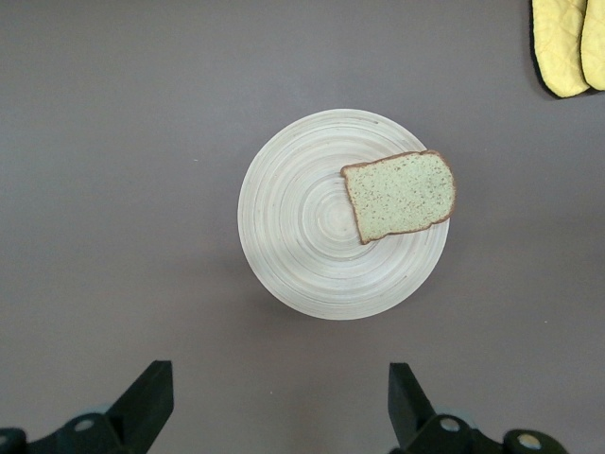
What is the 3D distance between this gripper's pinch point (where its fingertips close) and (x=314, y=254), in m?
0.386

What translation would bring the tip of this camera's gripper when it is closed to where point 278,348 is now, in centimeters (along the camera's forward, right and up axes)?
(42.0, -3.3, -12.5)

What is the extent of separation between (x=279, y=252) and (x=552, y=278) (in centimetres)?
42.9

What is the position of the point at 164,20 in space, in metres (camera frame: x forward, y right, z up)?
(0.503, -0.196, 0.292)

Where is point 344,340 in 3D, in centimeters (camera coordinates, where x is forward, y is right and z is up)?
(58.5, 6.2, -17.4)

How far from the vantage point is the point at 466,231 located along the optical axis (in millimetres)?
557

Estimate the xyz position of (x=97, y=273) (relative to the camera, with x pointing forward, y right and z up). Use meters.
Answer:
(0.560, -0.319, -0.066)

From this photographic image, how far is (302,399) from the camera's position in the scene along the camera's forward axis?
1.964 ft

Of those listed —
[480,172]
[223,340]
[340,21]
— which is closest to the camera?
[340,21]

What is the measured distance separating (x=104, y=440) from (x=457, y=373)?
60.8 cm

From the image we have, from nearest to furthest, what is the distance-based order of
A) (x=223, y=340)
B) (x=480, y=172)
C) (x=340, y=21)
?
1. (x=340, y=21)
2. (x=480, y=172)
3. (x=223, y=340)

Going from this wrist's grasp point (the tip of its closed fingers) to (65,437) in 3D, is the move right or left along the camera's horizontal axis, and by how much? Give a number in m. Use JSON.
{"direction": "left", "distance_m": 0.054}

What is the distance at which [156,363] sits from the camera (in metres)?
0.146

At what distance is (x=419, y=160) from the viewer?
0.482m

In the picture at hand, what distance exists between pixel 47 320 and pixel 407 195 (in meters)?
0.581

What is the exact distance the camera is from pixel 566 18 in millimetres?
491

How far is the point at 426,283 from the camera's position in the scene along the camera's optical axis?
0.571 metres

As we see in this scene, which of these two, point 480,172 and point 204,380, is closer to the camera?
point 480,172

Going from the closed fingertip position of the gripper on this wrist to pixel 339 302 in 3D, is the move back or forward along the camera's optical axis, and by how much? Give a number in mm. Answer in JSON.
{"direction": "forward", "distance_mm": 381}

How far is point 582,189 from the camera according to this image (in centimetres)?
54.5

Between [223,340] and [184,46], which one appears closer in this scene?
[184,46]

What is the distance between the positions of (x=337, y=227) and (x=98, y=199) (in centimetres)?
35.7

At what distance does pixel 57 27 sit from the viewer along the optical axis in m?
0.502

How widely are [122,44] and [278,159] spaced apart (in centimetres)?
27.1

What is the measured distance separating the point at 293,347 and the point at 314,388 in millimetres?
79

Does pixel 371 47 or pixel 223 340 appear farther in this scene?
pixel 223 340

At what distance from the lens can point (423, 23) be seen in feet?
1.665
